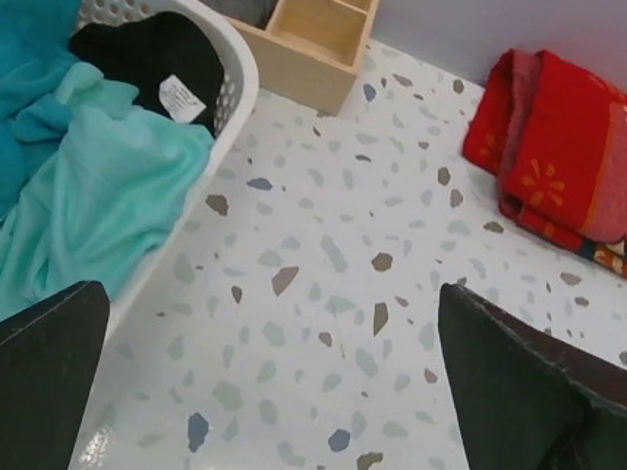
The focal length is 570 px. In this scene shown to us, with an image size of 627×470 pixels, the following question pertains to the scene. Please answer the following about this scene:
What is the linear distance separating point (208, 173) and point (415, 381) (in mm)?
201

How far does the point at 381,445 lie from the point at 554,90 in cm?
35.1

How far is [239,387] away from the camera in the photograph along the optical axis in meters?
0.359

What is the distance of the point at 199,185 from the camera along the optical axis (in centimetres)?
31.5

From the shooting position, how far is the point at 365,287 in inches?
16.54

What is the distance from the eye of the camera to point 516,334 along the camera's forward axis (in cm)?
10.7

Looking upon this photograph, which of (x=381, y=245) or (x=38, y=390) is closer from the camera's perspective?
(x=38, y=390)

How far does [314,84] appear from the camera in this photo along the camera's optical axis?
467 millimetres

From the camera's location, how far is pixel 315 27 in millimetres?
504

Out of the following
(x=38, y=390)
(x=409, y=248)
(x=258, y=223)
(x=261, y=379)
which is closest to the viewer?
(x=38, y=390)

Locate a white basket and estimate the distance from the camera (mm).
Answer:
[223,44], 378 mm

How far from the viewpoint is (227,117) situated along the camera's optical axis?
381mm

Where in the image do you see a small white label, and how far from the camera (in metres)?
(180, 98), 0.359 metres

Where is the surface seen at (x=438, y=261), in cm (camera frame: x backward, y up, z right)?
(-45.1, -2.0, 9.8)

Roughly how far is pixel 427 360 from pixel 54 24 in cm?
34.6

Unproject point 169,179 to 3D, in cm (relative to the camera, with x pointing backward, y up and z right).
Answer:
(-28.1, 2.8, -7.2)

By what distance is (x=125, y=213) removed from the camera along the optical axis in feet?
0.871

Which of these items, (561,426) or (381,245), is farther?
(381,245)

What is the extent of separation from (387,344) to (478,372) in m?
0.290
